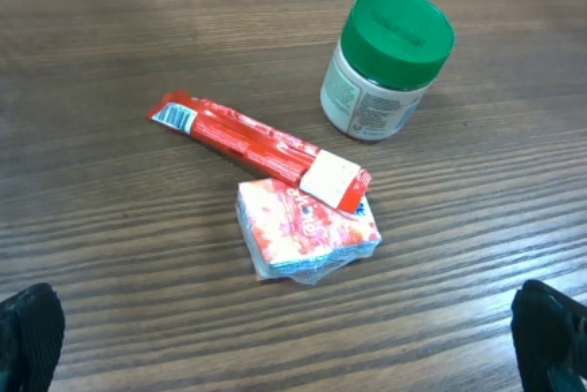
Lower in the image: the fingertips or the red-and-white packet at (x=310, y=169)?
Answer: the fingertips
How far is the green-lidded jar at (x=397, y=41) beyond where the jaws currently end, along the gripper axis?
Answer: 187 mm
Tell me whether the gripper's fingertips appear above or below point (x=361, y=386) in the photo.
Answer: above
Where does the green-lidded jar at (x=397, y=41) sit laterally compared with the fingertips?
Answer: 63 mm to the right
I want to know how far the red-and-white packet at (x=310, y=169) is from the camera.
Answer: 251 mm
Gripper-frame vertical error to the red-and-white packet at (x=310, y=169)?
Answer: 47 mm down
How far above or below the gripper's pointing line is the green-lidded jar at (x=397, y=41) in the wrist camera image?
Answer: 18 mm up
